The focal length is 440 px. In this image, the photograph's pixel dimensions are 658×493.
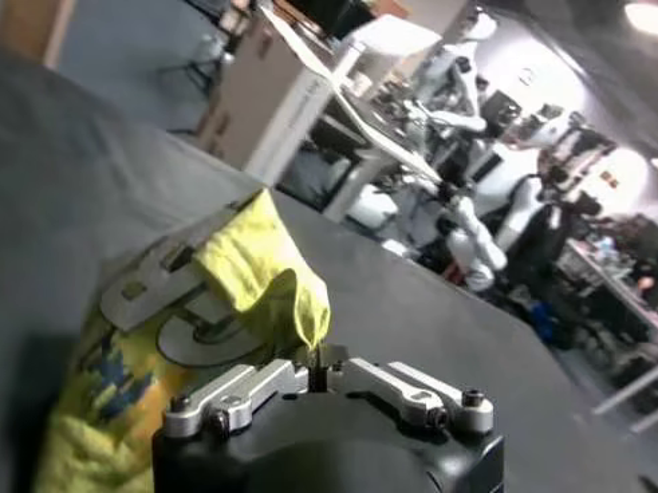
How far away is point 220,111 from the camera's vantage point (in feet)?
4.581

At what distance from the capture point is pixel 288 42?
1147 millimetres

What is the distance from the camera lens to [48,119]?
1.271 feet

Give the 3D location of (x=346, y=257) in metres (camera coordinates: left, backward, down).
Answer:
(-0.022, -0.586, 0.015)

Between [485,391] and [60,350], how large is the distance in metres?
0.494

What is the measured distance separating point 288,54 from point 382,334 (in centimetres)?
87.7

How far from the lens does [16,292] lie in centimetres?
25.2

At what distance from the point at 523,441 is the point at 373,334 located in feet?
0.759

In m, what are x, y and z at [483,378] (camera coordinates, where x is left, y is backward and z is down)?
(-0.200, -0.589, 0.172)

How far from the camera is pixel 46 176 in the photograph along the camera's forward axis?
33.6 cm

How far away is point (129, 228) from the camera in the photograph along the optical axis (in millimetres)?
358

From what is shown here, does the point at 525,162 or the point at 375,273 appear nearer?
the point at 375,273

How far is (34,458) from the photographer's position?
201 millimetres

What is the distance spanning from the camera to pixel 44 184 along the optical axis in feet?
1.080

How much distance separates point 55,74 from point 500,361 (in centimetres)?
69.1

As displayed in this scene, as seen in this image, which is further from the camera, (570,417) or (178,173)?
(570,417)

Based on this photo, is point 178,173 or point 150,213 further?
point 178,173
